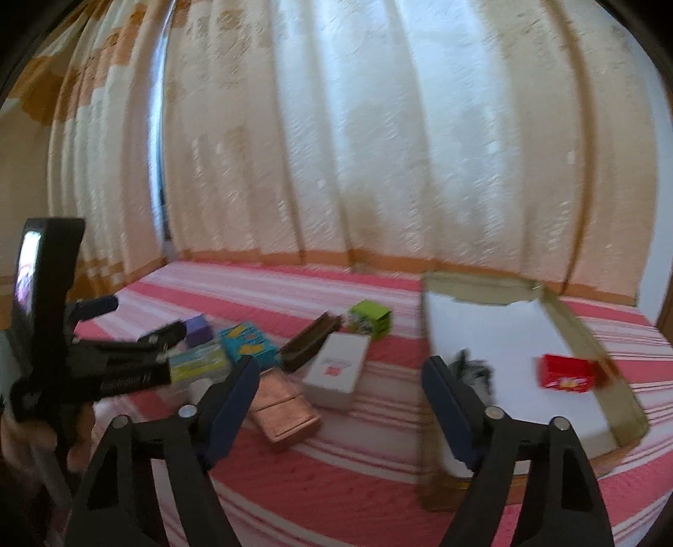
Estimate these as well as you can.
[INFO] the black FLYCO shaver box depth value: no black FLYCO shaver box visible
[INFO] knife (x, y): not found
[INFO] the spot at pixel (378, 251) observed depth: 17.7 in
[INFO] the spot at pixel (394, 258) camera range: 17.3 in
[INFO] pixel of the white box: (338, 370)
